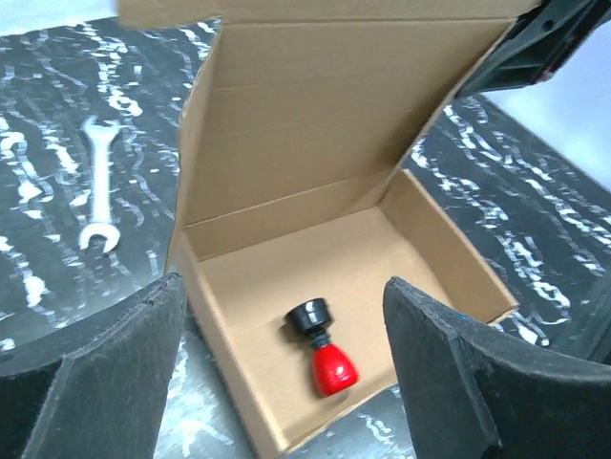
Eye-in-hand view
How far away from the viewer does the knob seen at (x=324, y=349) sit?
35.0 cm
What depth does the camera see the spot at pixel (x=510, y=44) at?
33.9 cm
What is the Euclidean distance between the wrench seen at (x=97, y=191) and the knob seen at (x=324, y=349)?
27.3 cm
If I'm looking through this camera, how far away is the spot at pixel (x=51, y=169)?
41.3 cm
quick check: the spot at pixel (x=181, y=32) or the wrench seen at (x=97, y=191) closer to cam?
the wrench seen at (x=97, y=191)
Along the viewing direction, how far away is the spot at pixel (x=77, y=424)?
7.3 cm
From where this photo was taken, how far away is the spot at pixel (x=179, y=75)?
54.9 cm
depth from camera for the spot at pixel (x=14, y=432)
5.6 cm
